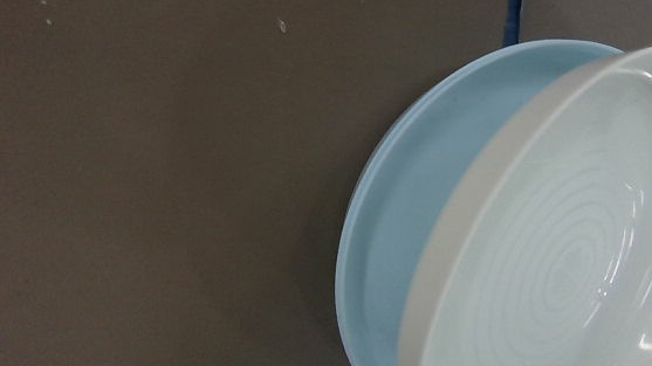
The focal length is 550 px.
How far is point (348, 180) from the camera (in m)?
0.223
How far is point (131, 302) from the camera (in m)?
0.201
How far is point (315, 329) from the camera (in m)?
0.231
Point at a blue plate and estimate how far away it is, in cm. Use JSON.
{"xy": [412, 173], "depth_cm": 22.4}
